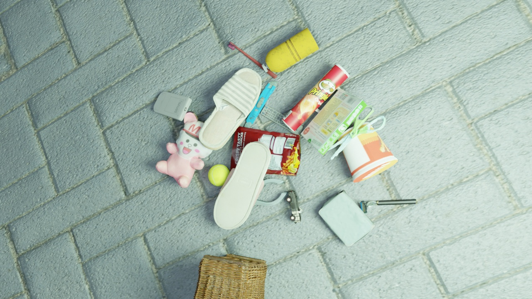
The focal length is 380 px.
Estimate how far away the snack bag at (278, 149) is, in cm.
110.0
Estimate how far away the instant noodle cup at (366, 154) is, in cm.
100.1
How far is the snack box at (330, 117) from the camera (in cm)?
100.9
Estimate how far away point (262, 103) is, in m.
1.132
